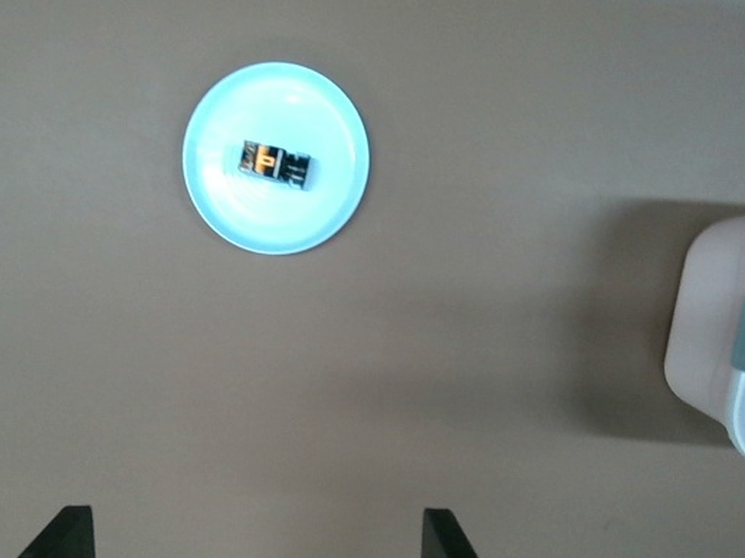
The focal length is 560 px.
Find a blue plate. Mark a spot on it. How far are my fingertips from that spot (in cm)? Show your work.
Where the fingertips would meet: pixel (258, 539), depth ≈ 16.4 cm
Blue plate: pixel (284, 105), depth ≈ 55.7 cm
Ahead = object depth − fingertip depth = 55.7 − 16.4 = 39.3 cm
Right of the fingertips ≈ 0.1 cm
Down from the fingertips ≈ -28.5 cm
Straight-line distance = √(ahead² + right² + down²) = √(39.3² + 0.1² + (-28.5)²) = 48.5 cm
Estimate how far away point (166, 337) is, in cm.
60.8
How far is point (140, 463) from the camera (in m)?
0.635
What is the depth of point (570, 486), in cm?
62.2
